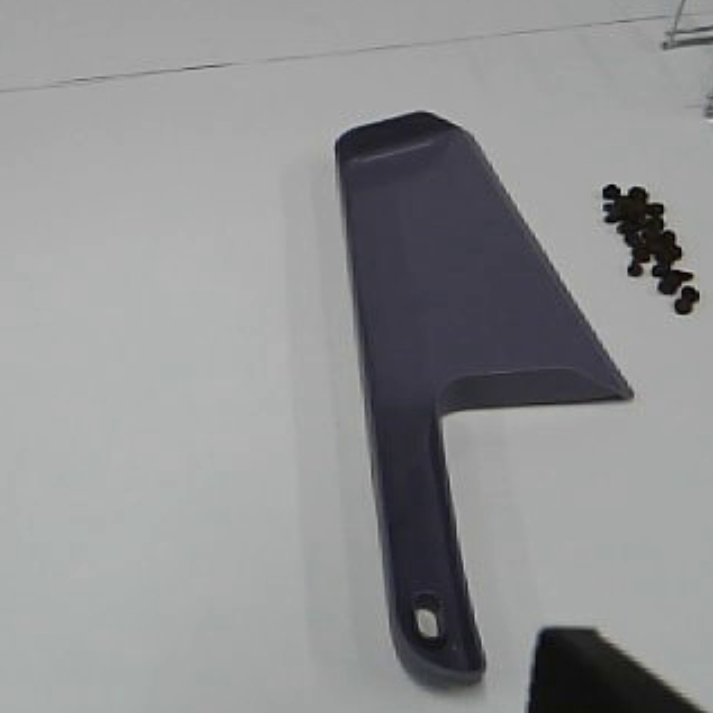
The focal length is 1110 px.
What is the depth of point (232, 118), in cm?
60.5
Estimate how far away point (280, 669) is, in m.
0.389
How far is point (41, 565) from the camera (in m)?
0.425
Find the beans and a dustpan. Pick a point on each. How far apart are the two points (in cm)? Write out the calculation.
Beans: at (648, 241), depth ≈ 51.6 cm
Dustpan: at (457, 313), depth ≈ 49.3 cm
Offset across the image ≈ 9.9 cm
Depth offset = 51.6 − 49.3 = 2.3 cm
Straight-line distance = √(offset across the image² + depth offset²) = √(9.9² + 2.3²) = 10.2 cm
